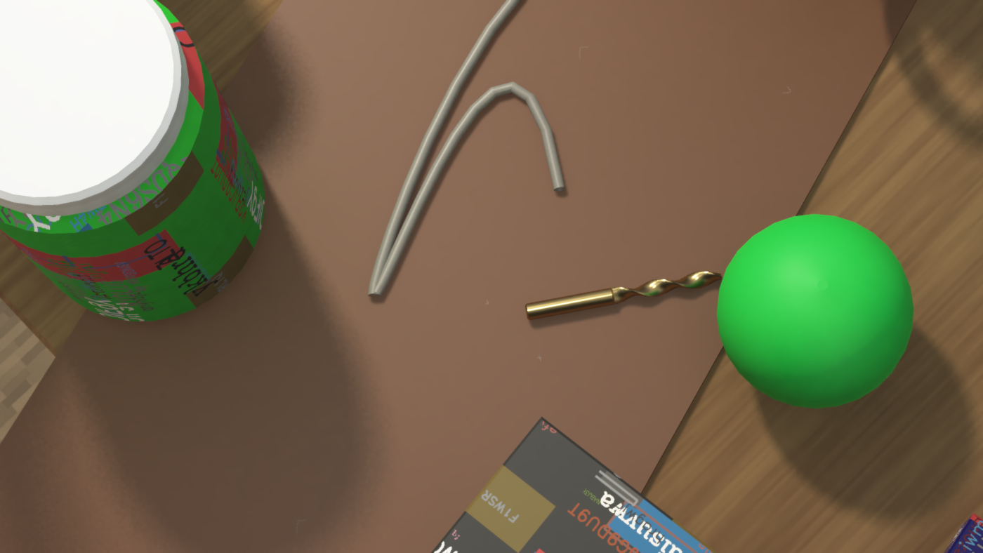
Is the ball small enough across to fit a 11 cm opening?

yes

the depth at the drill bit? Use centimetres.

around 73.5 cm

